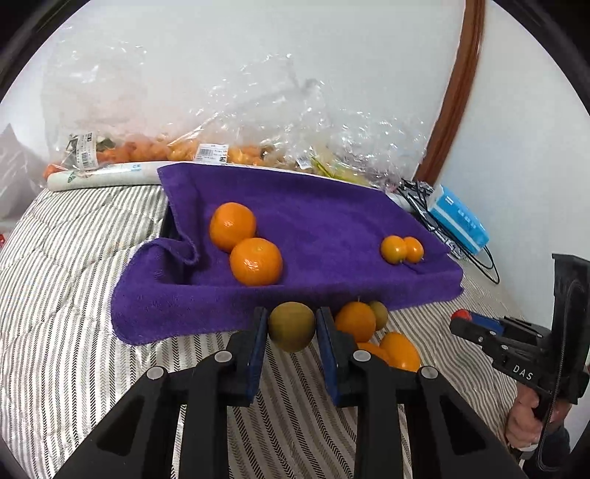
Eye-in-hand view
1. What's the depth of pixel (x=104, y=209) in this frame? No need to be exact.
20 centimetres
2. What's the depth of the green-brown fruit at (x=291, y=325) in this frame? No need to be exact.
11 centimetres
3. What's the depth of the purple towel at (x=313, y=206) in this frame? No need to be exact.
32 centimetres
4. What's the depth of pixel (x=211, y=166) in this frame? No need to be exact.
26 centimetres
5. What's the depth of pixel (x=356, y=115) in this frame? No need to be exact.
37 centimetres
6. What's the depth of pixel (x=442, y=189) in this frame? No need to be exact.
38 centimetres
